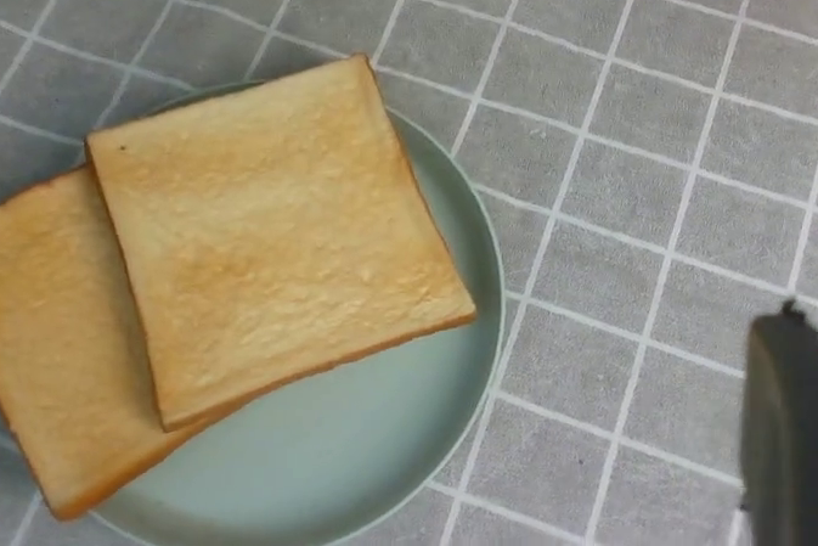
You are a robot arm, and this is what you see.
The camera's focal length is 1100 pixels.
The real width of the slice at (292, 274) is roughly 11.1 centimeters.
The slice at (292, 274) has a depth from the camera of 40.2 centimeters.
The range from the camera to the plate is 41.0 centimeters.
